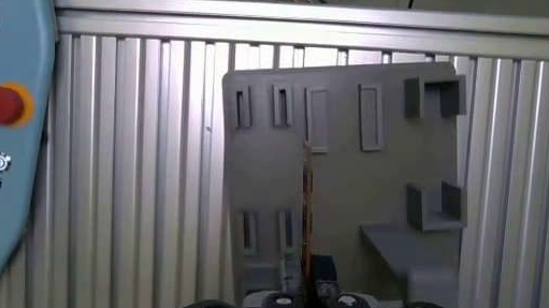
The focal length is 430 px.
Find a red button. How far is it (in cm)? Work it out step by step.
Location: (1, 103)
Opposite edges: (1, 86), (1, 123)
Apparent span = 123 - 86 = 37 px
Physical span ~ 2.9 cm
Distance = focal length * physical span / apparent span = 430 * 2.9 / 37 = 33.7 cm
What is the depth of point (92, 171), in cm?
38.5
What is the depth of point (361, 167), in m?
0.378
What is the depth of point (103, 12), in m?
0.380
